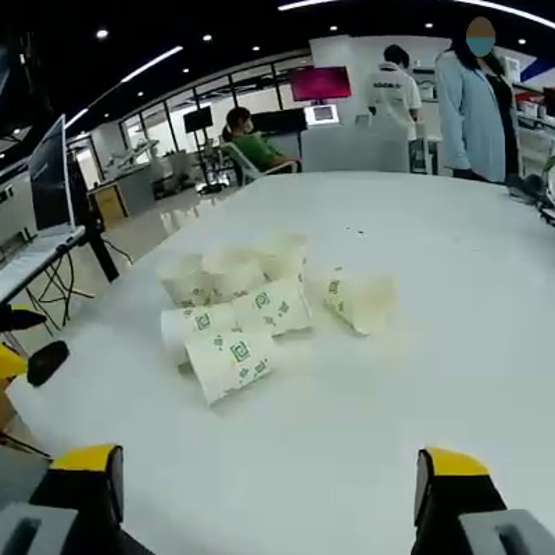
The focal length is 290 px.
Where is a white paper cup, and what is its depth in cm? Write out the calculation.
Pixel: (276, 307)
Edge pixels: (239, 321), (305, 299)
Span in pixels = sqrt((305 - 239)**2 + (321 - 299)**2) = 70 px
Real span ~ 7.8 cm
Distance from the camera = focal length * real span / span in pixels = 290 * 7.8 / 70 = 32.3 cm
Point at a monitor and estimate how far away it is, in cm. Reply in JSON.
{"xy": [314, 82], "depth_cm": 222.0}
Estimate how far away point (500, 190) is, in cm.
72.0
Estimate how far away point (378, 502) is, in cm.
18.4
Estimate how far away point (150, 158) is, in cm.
436.5
